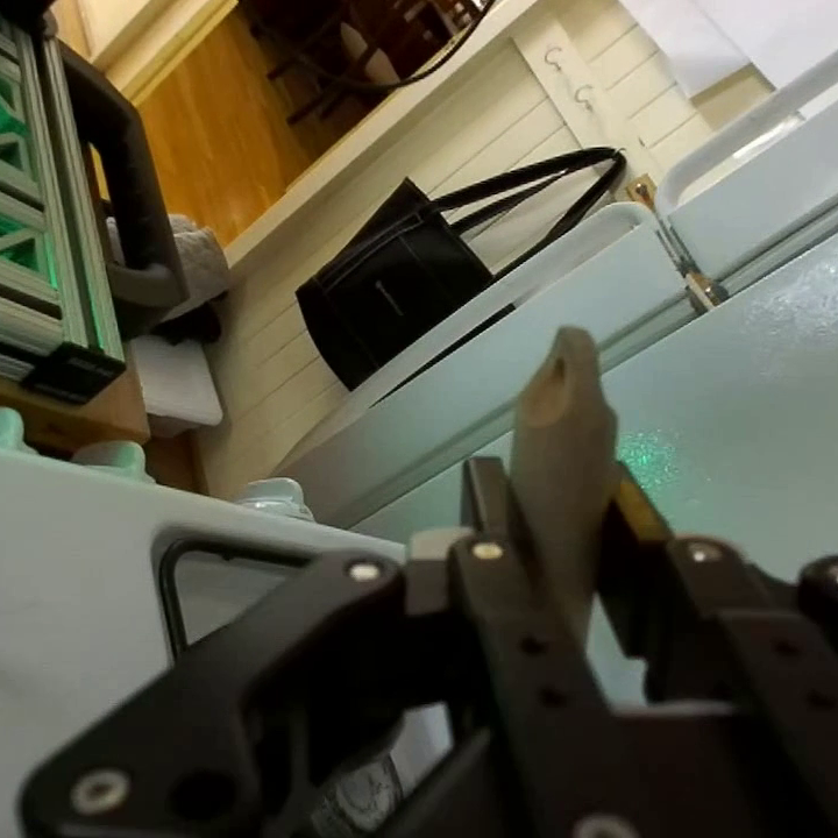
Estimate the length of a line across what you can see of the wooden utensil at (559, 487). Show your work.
Physical size ≈ 1.8 cm
Endpoints: (511, 487), (615, 487)
Apparent size = 615 − 511 = 104 px
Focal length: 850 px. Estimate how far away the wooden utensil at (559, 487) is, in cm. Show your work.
Depth = focal length × physical size ÷ apparent size = 850 × 1.8 ÷ 104 = 14.7 cm
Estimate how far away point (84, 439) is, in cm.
45.8
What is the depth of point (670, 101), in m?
1.438
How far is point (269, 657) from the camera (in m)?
0.101
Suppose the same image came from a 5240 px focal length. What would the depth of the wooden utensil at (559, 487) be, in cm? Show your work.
Depth = focal length × physical size ÷ apparent size = 5240 × 1.8 ÷ 104 = 90.7 cm
